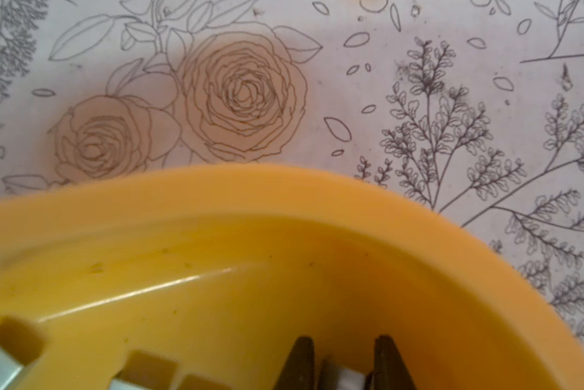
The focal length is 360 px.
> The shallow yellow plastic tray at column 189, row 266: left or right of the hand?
Left.
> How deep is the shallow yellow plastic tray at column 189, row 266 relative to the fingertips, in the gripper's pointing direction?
0.012 m.
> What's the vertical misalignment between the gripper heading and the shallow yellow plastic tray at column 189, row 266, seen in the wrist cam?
0.019 m up.
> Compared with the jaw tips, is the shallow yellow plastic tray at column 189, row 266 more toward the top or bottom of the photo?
Top.
